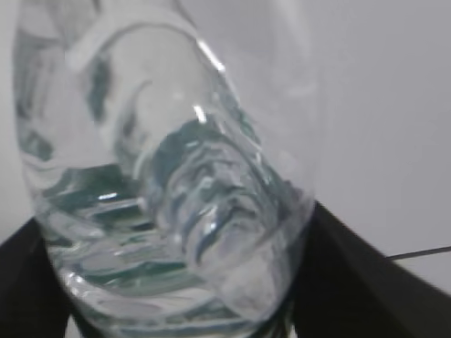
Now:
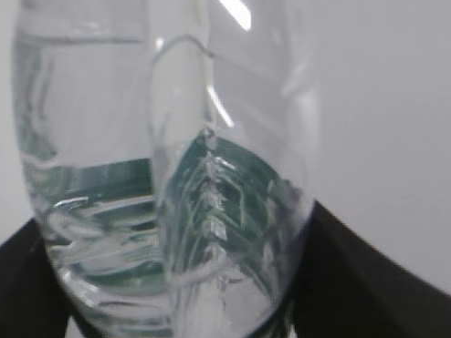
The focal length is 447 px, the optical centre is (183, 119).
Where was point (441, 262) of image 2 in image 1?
out of view
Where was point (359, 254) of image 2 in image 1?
on the gripper
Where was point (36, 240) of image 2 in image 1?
on the gripper
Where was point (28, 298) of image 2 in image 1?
on the gripper
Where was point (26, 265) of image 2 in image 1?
on the gripper
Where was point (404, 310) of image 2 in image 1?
on the gripper
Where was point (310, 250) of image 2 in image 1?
on the gripper
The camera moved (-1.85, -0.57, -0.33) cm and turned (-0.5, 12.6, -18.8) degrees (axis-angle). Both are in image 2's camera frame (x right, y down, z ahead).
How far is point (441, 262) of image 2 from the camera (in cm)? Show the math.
Same point in image 1: out of view, so can't triangulate
Estimated depth: about 33.6 cm
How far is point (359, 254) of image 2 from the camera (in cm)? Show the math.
Same point in image 1: it moves with the camera, so can't triangulate
Estimated depth: about 8.5 cm
